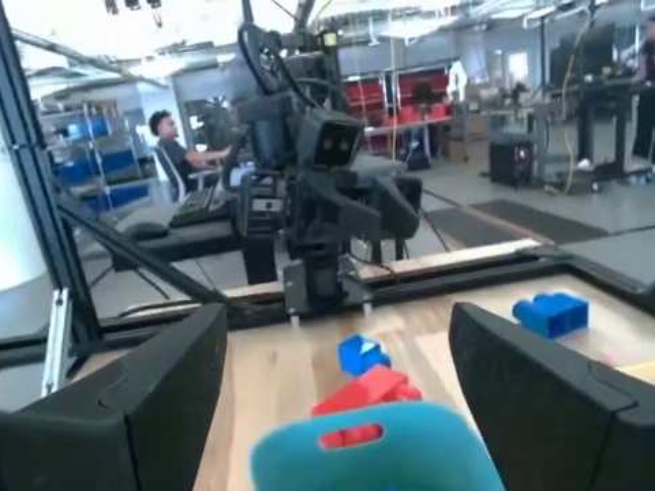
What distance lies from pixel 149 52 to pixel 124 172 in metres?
1.234

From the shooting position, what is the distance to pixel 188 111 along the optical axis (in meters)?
4.314

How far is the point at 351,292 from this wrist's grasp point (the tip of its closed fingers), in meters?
0.566

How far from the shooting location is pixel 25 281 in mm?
3637

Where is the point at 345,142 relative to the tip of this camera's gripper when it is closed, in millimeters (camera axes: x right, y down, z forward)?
(14, -116, 305)

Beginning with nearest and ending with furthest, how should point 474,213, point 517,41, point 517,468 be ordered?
point 517,468 → point 474,213 → point 517,41

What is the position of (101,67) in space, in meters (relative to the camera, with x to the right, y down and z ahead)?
(-2.256, -1.780, 4.219)

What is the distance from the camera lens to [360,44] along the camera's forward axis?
14.808 feet

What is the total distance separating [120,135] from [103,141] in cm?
18.8

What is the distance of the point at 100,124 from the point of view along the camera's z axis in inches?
170.51

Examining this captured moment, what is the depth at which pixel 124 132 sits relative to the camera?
4399mm

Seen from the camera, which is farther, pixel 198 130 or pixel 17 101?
pixel 198 130

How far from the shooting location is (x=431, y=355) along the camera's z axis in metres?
0.524

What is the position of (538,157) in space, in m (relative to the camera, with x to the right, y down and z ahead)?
(2.133, -0.895, 4.594)

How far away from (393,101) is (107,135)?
118.11 inches

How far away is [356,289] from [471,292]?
17.0 centimetres

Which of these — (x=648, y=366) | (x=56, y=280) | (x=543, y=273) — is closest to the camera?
(x=648, y=366)

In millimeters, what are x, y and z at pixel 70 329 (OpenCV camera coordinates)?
(-376, 123, 612)

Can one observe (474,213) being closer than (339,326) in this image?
No

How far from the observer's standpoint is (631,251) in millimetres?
2824

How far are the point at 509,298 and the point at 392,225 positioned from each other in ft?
1.093

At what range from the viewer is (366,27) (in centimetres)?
448.5

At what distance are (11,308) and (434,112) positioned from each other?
4.346 meters

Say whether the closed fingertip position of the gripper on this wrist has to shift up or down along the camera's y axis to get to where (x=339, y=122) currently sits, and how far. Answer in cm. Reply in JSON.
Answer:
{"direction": "up", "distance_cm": 13.1}

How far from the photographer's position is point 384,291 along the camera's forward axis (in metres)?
0.684

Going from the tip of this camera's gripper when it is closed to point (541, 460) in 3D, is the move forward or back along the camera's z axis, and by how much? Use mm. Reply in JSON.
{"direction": "back", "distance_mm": 36}

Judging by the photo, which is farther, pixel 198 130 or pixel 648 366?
pixel 198 130
